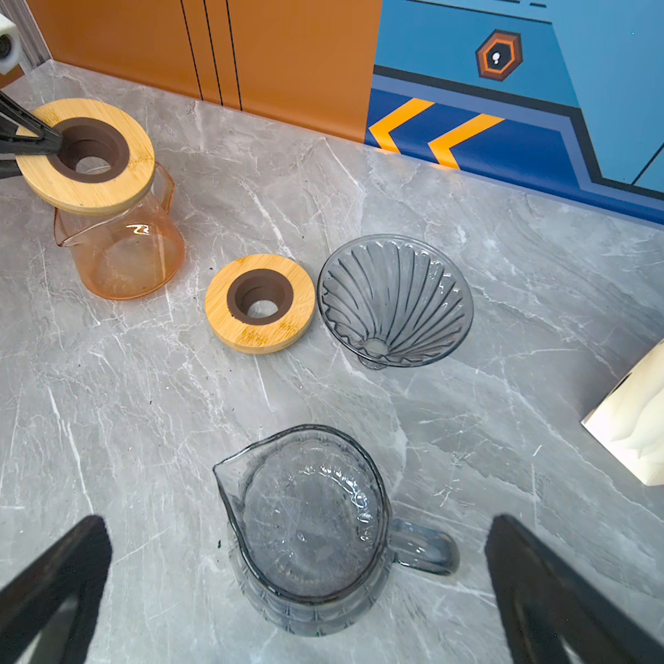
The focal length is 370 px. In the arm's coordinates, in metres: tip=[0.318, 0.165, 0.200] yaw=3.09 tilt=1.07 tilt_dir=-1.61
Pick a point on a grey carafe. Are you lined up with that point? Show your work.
Grey carafe: at (305, 574)
Where the gripper would land if it went straight down: (305, 570)
Offset right in the image: about 0.000 m
Offset up in the image: about -0.002 m
Image right, in the arm's axes = (cos(yaw), sin(yaw)) = (cos(3.09), sin(3.09)) = (-0.999, 0.052)
Image up, in the arm's axes = (-sin(yaw), cos(yaw)) = (-0.052, -0.999)
Move = offset right * image right + offset up * image up = 0.000 * (-0.999, 0.052) + (-0.002) * (-0.052, -0.999) = (0.000, 0.002) m
Target = tip + move = (0.318, 0.165) + (0.000, 0.002) = (0.318, 0.167) m
Length of the move = sqrt(0.000^2 + 0.002^2) = 0.002 m
Lined up (within 0.02 m)? 0.002 < 0.02, so yes
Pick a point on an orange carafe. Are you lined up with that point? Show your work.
Orange carafe: at (124, 253)
Where the gripper would land if it went straight down: (305, 570)
Offset right in the image: about -0.190 m
Offset up in the image: about 0.270 m
Image right, in the arm's axes = (cos(yaw), sin(yaw)) = (cos(3.09), sin(3.09)) = (-0.999, 0.052)
Image up, in the arm's axes = (-sin(yaw), cos(yaw)) = (-0.052, -0.999)
Move = offset right * image right + offset up * image up = -0.190 * (-0.999, 0.052) + 0.270 * (-0.052, -0.999) = (0.176, -0.280) m
Target = tip + move = (0.318, 0.165) + (0.176, -0.280) = (0.494, -0.115) m
Length of the move = sqrt(0.176^2 + (-0.280)^2) = 0.331 m
Lined up (within 0.02 m)? 0.331 >= 0.02, so no
